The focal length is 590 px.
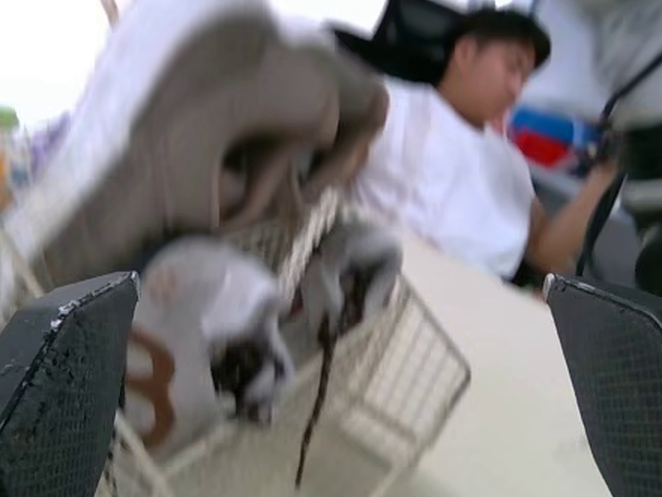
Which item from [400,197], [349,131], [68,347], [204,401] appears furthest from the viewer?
[400,197]

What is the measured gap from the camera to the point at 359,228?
1.257ft

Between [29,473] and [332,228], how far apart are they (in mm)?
337

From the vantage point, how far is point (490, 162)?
128.1cm

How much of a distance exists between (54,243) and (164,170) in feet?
0.222

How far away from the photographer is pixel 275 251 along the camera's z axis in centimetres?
37.5

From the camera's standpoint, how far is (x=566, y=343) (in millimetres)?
100

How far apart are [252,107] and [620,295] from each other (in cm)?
20.9

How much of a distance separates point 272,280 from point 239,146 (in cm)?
8.0

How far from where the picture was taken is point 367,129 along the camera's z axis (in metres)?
0.366

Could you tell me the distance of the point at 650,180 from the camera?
37.0 centimetres

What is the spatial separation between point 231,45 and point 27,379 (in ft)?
0.762

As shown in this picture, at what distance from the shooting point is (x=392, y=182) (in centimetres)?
122.9

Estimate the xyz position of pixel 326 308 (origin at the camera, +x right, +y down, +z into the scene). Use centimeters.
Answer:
(-0.3, 3.7, 37.2)

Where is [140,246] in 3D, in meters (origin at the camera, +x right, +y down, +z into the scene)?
(-0.090, -0.001, 0.275)

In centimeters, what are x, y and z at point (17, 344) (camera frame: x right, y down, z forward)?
(-3.6, 1.1, 6.6)

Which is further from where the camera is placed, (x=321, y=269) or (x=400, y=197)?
(x=400, y=197)

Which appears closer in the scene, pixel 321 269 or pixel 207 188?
pixel 207 188

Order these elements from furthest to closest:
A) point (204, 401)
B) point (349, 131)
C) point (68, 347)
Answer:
1. point (349, 131)
2. point (204, 401)
3. point (68, 347)

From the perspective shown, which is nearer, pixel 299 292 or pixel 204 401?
pixel 204 401

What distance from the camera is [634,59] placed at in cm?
36.2

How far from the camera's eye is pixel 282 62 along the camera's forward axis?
27.2 centimetres

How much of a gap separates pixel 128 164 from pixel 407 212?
982 millimetres
